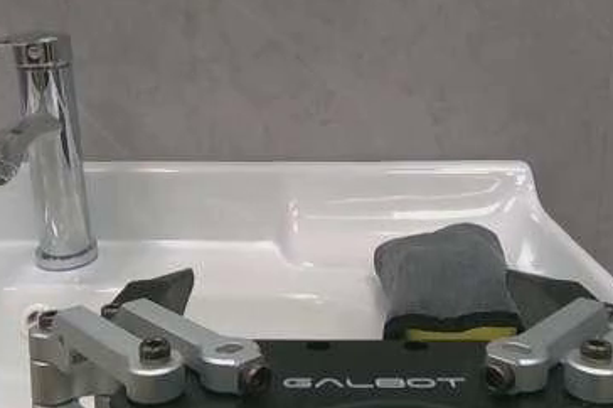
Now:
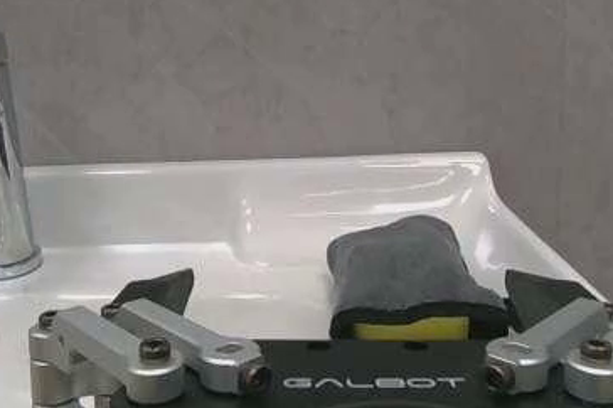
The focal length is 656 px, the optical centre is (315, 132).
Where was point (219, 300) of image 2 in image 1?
[274, 300]
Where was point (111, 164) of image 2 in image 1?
[165, 162]
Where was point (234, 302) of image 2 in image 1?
[284, 301]
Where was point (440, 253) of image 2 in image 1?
[486, 262]
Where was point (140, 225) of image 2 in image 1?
[191, 221]
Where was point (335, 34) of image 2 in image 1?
[385, 42]
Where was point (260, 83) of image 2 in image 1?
[310, 87]
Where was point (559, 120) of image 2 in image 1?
[603, 132]
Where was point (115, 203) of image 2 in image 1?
[167, 199]
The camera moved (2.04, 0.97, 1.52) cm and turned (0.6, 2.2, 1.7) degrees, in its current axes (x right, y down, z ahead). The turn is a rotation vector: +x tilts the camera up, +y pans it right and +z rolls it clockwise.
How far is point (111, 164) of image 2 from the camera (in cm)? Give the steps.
In image 1: (165, 162)
Lens distortion: small
Without the rotation = (165, 162) rotated by (-0.6, -2.2, -1.7) degrees = (139, 174)
Parallax in x = 139 - 111 = 28 px
Pixels from centre = 139 - 315 = -176 px
Depth = (focal length · move right - pixels from centre · move ahead) / parallax = (656 · 2.04 - (-176) · 1.52) / 28 = (1338.24 - (-267.52)) / 28 = 1605.76 / 28 = 57.3 cm
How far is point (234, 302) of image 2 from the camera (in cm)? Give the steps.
In image 1: (284, 301)
Lens distortion: small
Without the rotation = (284, 301) rotated by (-0.6, -2.2, -1.7) degrees = (264, 310)
Parallax in x = 264 - 234 = 30 px
Pixels from centre = 264 - 315 = -51 px
Depth = (focal length · move right - pixels from centre · move ahead) / parallax = (656 · 2.04 - (-51) · 1.52) / 30 = (1338.24 - (-77.52)) / 30 = 1415.76 / 30 = 47.2 cm
